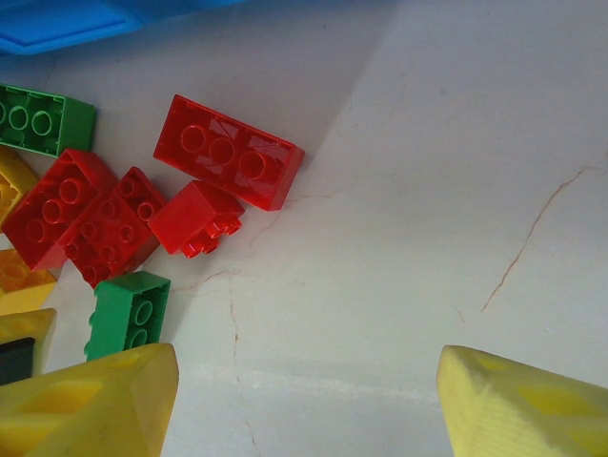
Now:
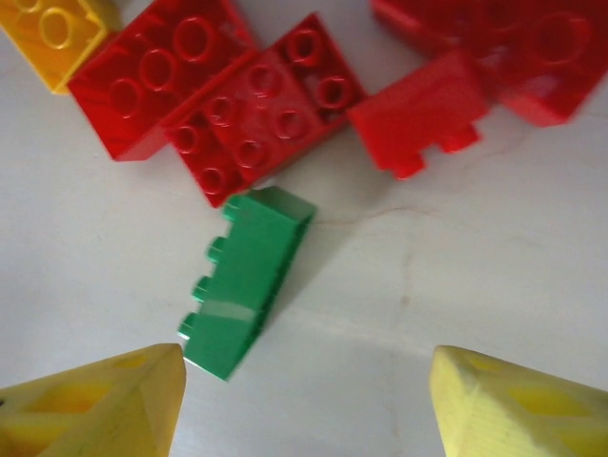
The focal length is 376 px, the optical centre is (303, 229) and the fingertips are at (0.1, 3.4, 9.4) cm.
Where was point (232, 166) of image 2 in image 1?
[102, 263]
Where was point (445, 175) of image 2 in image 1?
[240, 247]
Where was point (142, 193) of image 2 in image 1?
[61, 288]
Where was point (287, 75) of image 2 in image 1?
[122, 205]
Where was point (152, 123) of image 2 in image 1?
[52, 243]
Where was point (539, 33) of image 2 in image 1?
[244, 163]
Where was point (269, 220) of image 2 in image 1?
[117, 295]
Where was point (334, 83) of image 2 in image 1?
[146, 206]
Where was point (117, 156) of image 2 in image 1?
[33, 267]
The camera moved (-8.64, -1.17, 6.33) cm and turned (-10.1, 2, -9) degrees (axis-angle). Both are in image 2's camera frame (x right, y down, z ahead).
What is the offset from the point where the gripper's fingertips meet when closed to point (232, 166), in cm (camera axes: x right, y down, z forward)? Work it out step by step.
Same point in image 1: (102, 263)
Lens distortion: small
Without the rotation = (102, 263) rotated by (10.1, -2, 9) degrees = (86, 163)
Disparity in x = 86 - 232 = -146 px
Pixels from centre = 86 - 303 = -217 px
Depth = (focal length * move right - pixels from centre * move ahead) / disparity = (376 * (-8.64) - (-217) * 6.33) / (-146) = (-3248.64 - (-1373.61)) / (-146) = -1875.03 / (-146) = 12.8 cm
Right of the camera = (x - centre x) * depth / focal length = (232 - 303) * 12.8 / 376 = -2.4 cm
Down from the camera = (y - centre y) * depth / focal length = (166 - 229) * 12.8 / 376 = -2.1 cm
From the fingertips = (right, down, depth) - fingertips = (-2.4, -2.1, 12.8) - (0.1, 3.4, 9.4) = (-2.5, -5.5, 3.4) cm
Would closing now pinch that exact spot? no
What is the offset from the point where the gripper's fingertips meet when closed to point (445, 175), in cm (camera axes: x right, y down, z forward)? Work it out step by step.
Same point in image 1: (240, 247)
Lens distortion: small
Without the rotation = (240, 247) rotated by (10.1, -2, 9) degrees = (229, 169)
Disparity in x = 229 - 445 = -216 px
Pixels from centre = 229 - 303 = -74 px
Depth = (focal length * move right - pixels from centre * move ahead) / disparity = (376 * (-8.64) - (-74) * 6.33) / (-216) = (-3248.64 - (-468.42)) / (-216) = -2780.22 / (-216) = 12.9 cm
Right of the camera = (x - centre x) * depth / focal length = (445 - 303) * 12.9 / 376 = 4.9 cm
Down from the camera = (y - centre y) * depth / focal length = (175 - 229) * 12.9 / 376 = -1.9 cm
From the fingertips = (right, down, depth) - fingertips = (4.9, -1.9, 12.9) - (0.1, 3.4, 9.4) = (4.8, -5.3, 3.5) cm
Would closing now pinch that exact spot? no
